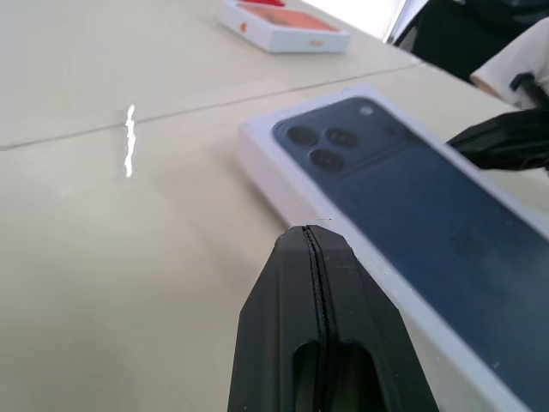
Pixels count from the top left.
- Say how far the point at (5, 156) is from the point at (353, 174). Measure in centimeters. Leave out the unit.
= 16.5
- Estimate how far the point at (190, 234) lies from the point at (174, 211) in the physical scene. Measure in centimeters. Leave out the unit.
= 1.6
- Does the point at (512, 51) appear deeper in the image than the point at (5, 156)?
= Yes.
- Estimate depth: the point at (190, 234). Measure in centimeters. Leave out the unit.
= 15.5
- What's the depth to the point at (174, 211) (centimeters)? Leave out the unit.
= 16.3
